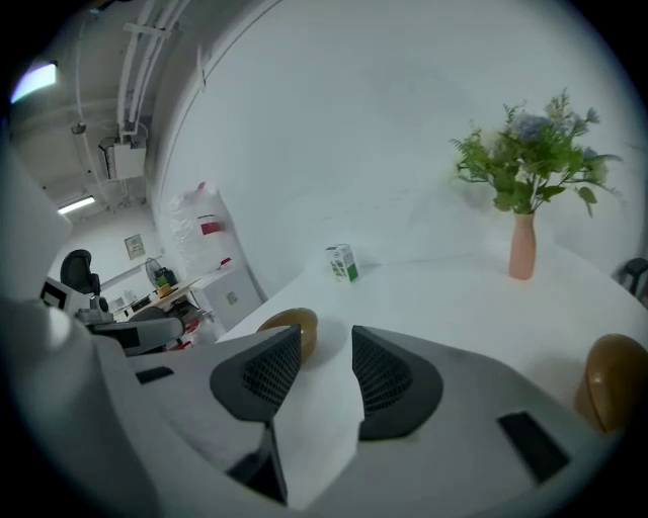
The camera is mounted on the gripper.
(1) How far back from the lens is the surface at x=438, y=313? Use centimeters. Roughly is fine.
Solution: Roughly 22 cm
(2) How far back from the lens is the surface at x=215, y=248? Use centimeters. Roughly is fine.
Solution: Roughly 72 cm
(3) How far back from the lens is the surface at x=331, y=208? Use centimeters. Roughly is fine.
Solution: Roughly 48 cm
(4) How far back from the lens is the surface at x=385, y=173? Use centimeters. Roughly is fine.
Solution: Roughly 37 cm
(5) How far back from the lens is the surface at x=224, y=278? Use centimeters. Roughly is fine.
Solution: Roughly 71 cm
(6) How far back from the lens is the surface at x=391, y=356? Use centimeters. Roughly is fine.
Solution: Roughly 7 cm
